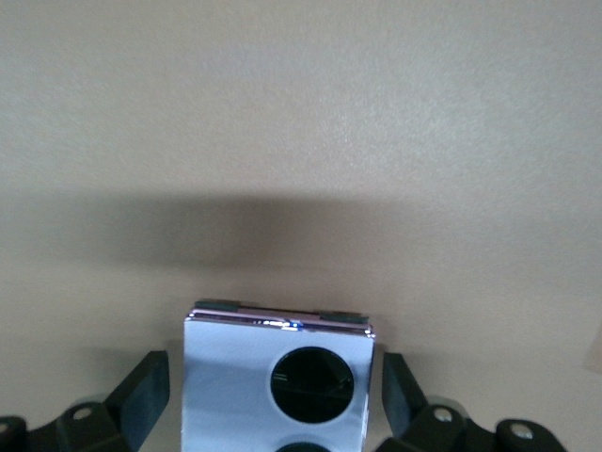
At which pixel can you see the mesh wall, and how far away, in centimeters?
I'd need a view that shows the mesh wall, and this one doesn't.

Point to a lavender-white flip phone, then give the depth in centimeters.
column 236, row 378, 13.8 cm

